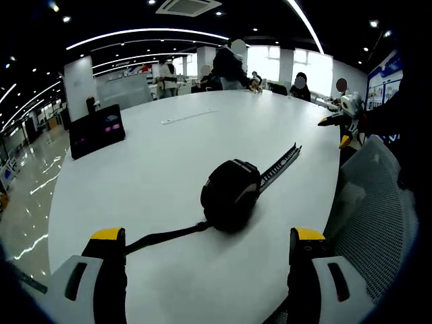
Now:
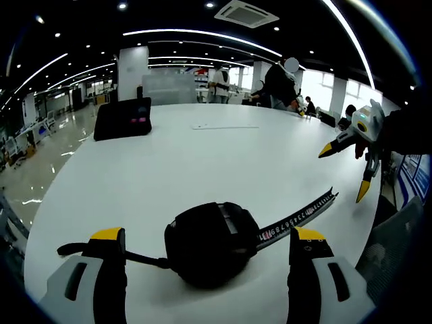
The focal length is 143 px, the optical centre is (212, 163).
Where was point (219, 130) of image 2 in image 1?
[186, 120]
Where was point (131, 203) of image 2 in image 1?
[145, 197]
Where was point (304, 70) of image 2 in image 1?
[248, 47]
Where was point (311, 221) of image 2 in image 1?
[286, 170]
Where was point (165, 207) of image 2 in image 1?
[176, 189]
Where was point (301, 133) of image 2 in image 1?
[258, 106]
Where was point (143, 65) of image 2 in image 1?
[88, 75]
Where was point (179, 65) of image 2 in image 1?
[122, 67]
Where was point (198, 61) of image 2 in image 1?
[141, 59]
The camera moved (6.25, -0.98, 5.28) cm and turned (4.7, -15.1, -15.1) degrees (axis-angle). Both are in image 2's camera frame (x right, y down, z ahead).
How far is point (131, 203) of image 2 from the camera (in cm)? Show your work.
Match in image 1: (145, 197)
Lens distortion: too large to triangulate
Estimated depth ≈ 20.3 cm
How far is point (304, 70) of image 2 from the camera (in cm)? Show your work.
Match in image 1: (248, 47)
Lens distortion: too large to triangulate
Estimated depth ≈ 449.0 cm
